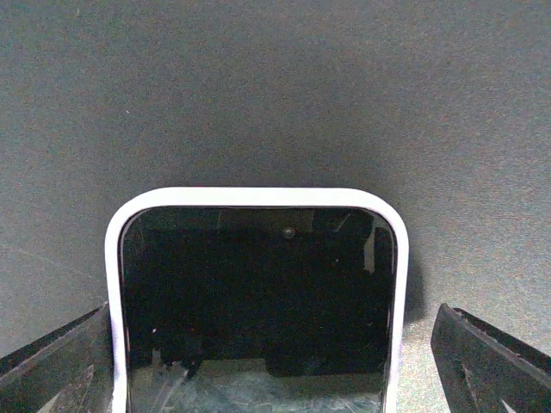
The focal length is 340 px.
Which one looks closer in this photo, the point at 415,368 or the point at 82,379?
the point at 82,379

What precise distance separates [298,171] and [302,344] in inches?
1.86

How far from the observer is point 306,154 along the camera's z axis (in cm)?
9.0

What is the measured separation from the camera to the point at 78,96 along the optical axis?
84 mm

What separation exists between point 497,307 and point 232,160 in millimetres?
92

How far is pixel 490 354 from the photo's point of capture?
0.069m

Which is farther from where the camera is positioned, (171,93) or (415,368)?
(415,368)

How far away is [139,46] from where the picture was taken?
0.271 ft

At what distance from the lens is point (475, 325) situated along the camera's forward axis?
3.10 inches

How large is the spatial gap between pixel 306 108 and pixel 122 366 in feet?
0.273

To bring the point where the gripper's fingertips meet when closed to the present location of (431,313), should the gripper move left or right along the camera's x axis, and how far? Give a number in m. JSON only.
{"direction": "right", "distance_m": 0.047}

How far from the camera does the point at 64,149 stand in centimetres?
8.6

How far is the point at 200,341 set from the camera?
90mm

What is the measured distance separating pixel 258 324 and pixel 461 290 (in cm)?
6.2

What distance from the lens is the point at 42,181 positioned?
87 mm

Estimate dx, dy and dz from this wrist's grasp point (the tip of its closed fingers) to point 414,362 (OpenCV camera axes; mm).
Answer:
(43, 16, 10)

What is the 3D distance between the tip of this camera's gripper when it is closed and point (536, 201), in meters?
0.083

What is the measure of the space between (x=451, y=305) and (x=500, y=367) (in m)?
0.038

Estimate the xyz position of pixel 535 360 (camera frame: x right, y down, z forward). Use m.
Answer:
(0.049, 0.029, 0.063)

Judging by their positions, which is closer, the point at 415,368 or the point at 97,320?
the point at 97,320

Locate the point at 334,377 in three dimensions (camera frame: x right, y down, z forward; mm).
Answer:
(16, 47, 94)

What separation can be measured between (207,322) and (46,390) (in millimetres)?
37

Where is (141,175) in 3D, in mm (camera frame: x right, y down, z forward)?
(-36, -9, 89)

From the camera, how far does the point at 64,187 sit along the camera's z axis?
0.289 feet

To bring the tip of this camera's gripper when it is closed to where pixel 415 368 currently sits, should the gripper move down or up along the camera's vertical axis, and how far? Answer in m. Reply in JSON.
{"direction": "down", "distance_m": 0.018}
